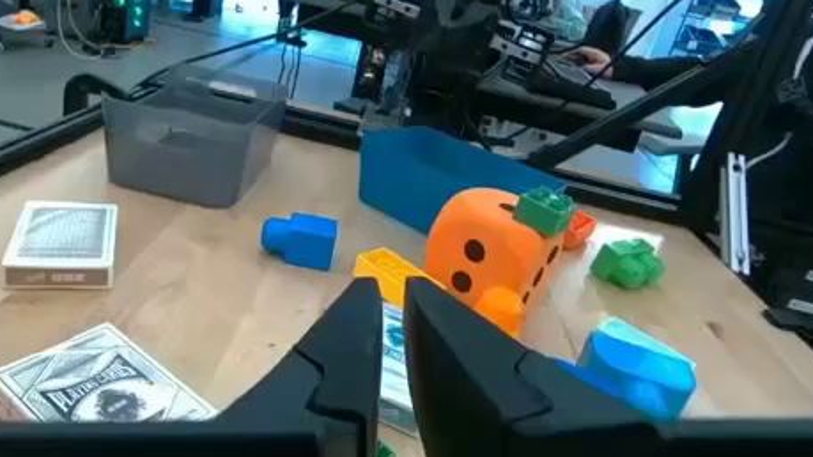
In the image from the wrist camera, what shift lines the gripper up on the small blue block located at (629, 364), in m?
right by 0.178, down by 0.169
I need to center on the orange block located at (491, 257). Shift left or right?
right
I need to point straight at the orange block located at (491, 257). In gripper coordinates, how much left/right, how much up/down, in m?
right by 0.102, down by 0.126
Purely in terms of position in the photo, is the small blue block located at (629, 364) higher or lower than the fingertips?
lower
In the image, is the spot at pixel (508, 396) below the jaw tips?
yes
